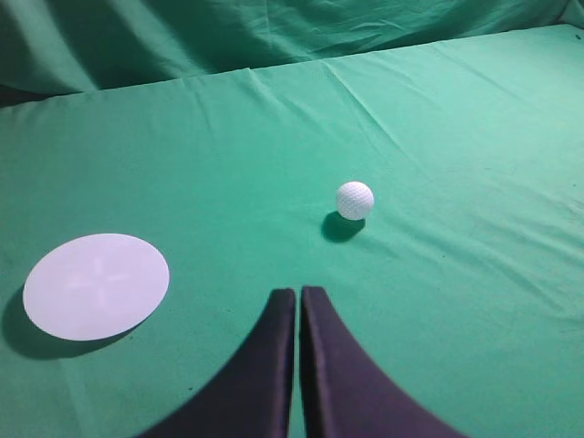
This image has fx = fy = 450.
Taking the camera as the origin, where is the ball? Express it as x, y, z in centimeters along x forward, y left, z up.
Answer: (44.2, -6.4, 0.4)
